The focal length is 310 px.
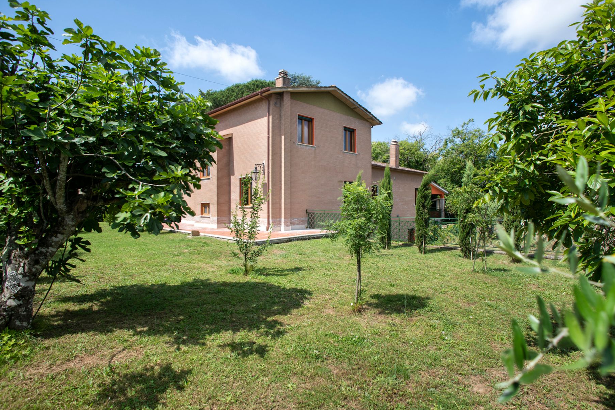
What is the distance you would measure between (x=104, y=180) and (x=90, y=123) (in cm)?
75

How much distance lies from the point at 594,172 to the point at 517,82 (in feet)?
5.41

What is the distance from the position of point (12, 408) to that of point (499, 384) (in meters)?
3.98

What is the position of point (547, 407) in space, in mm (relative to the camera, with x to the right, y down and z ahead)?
(2353, 1982, 3070)

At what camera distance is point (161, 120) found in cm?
404

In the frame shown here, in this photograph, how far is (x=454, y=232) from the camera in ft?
44.2

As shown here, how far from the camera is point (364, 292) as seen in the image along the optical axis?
6.47 meters

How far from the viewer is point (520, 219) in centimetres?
419

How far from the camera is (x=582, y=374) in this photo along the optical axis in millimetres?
3638

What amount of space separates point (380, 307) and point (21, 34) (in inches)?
238

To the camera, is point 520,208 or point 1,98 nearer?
point 1,98

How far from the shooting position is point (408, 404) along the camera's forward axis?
309 centimetres

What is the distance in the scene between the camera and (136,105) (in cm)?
410

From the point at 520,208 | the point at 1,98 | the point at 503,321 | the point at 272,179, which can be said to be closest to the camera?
the point at 1,98

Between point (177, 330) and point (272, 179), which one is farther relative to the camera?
point (272, 179)

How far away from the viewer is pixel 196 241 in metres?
13.7

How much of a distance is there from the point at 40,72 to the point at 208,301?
409 centimetres

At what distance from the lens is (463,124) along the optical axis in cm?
3719

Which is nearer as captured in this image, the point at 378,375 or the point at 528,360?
the point at 528,360

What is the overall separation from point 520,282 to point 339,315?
5.21m

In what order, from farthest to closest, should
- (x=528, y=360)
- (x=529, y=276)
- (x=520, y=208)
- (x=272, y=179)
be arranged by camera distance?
(x=272, y=179)
(x=529, y=276)
(x=520, y=208)
(x=528, y=360)

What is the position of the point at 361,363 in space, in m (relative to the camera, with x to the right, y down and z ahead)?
(0.64, 1.89, 3.76)

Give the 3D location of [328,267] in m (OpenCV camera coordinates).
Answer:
(0.60, 1.75, 8.84)
